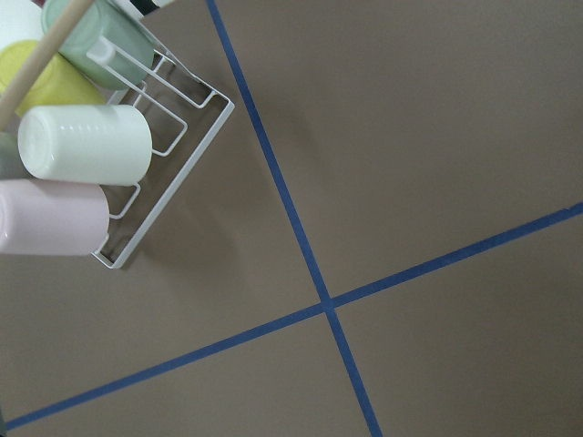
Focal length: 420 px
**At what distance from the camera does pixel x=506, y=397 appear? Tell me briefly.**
Maybe 37.2 centimetres.

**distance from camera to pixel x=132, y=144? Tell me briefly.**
Pixel x=132, y=144 sits about 36.6 centimetres away.

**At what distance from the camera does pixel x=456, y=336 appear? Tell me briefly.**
Pixel x=456, y=336 sits about 38.7 centimetres away.

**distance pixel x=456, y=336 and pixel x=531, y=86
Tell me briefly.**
Estimated: 24.5 centimetres.

